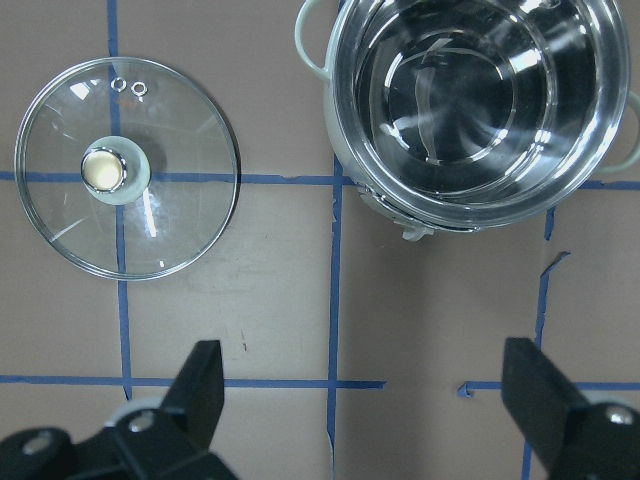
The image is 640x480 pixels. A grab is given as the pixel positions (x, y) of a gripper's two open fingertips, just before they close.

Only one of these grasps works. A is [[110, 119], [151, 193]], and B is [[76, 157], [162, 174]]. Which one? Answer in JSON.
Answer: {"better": "B", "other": "slips"}

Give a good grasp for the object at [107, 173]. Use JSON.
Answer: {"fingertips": [[80, 157], [151, 193]]}

